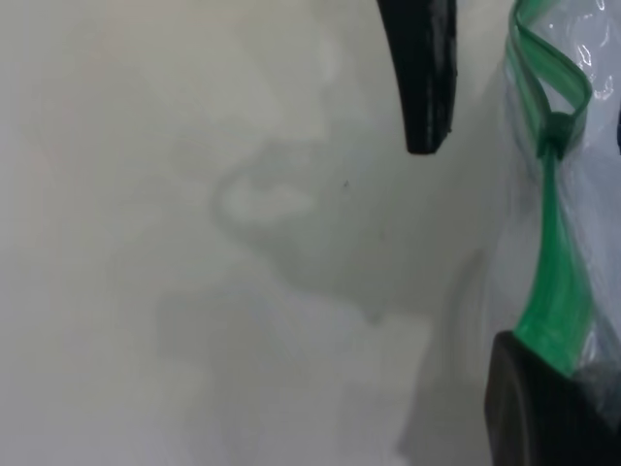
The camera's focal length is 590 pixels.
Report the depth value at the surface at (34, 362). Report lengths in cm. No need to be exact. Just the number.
26
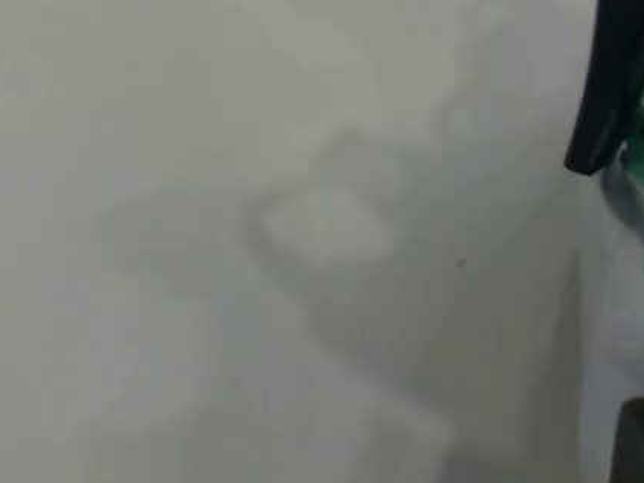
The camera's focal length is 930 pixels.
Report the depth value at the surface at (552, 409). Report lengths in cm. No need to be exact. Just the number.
28
